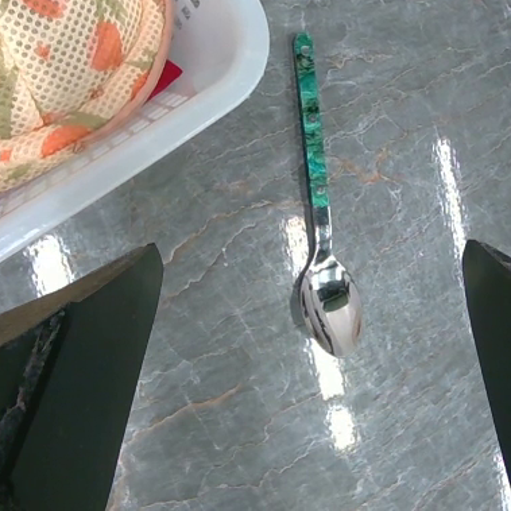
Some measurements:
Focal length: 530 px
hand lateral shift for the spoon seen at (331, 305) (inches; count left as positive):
-0.4
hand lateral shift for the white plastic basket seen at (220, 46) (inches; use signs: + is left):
1.7
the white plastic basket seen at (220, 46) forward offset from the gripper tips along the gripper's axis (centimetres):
13.2
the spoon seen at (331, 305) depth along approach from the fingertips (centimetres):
7.4
